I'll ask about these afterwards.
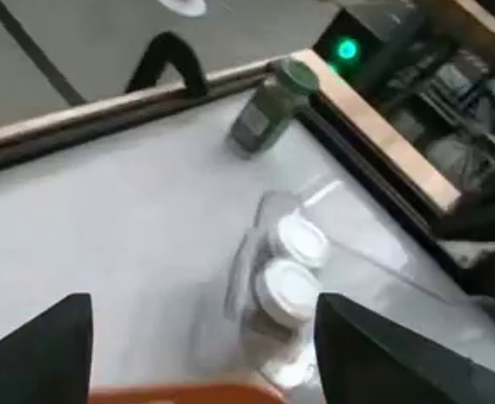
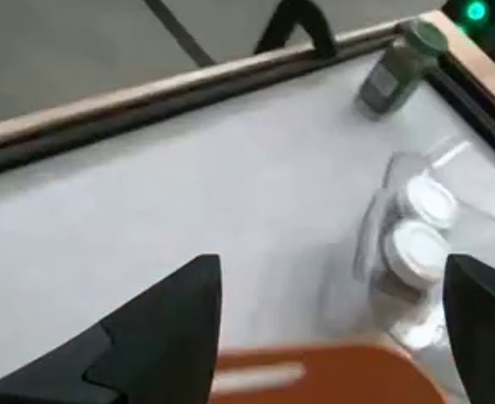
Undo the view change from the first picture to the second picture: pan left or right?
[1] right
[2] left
1
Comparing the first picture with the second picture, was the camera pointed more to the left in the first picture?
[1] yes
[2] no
2
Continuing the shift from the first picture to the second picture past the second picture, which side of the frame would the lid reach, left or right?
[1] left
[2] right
2
